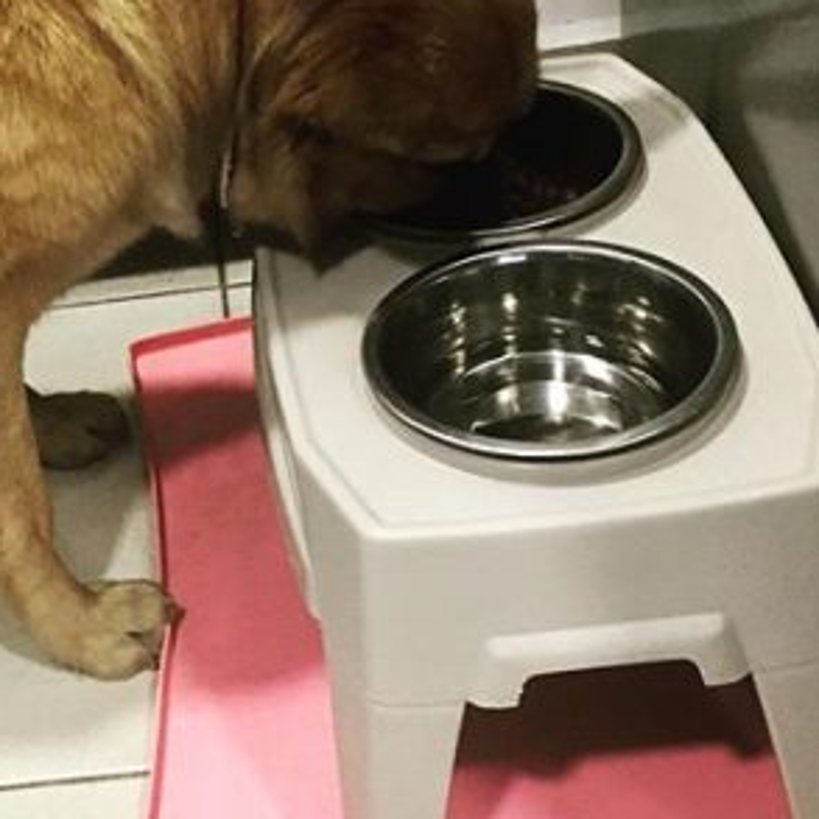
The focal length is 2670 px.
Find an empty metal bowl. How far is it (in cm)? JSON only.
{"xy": [552, 350], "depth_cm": 151.4}
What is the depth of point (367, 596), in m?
1.33
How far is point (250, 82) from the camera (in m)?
1.40
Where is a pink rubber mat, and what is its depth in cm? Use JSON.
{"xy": [507, 775], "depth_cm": 150.2}
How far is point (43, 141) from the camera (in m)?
1.39
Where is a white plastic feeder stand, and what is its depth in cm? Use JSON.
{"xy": [574, 560], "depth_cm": 131.3}
